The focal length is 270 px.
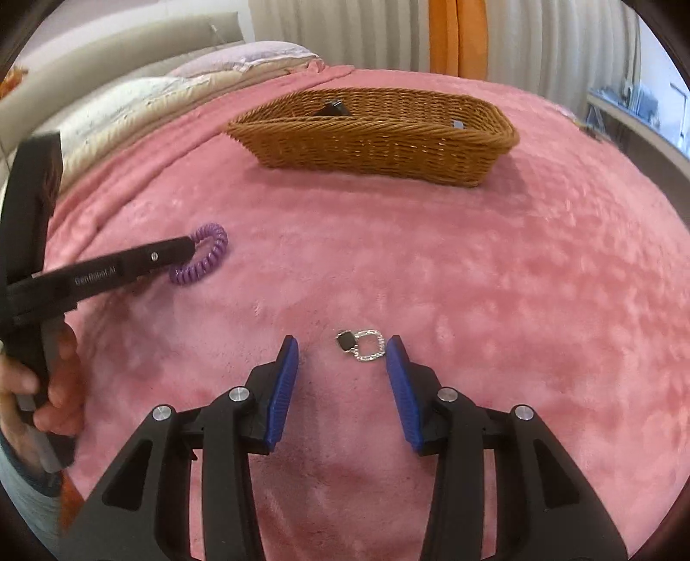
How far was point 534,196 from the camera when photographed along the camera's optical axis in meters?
0.201

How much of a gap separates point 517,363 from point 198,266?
201 mm

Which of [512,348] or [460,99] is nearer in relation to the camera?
[512,348]

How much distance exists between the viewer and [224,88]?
61.9 centimetres

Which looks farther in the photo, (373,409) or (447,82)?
(447,82)

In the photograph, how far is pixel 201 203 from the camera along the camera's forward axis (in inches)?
9.35

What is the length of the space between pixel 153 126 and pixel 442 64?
1.850 metres

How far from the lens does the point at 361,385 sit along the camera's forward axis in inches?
4.38

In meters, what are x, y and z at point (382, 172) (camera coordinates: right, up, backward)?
(0.036, 0.100, -0.231)

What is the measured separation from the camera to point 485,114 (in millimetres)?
239

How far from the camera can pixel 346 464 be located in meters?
0.087

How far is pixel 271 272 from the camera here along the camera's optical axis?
162 millimetres

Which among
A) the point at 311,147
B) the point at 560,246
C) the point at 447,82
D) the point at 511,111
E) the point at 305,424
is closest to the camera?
the point at 305,424

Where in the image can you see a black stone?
[346,341]

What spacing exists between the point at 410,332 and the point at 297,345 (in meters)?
0.055

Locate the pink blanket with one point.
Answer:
(496, 268)

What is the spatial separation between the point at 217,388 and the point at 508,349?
14.6 centimetres

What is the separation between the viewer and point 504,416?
0.068 m

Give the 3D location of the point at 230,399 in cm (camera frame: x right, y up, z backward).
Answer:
(-3.6, -3.8, -7.3)
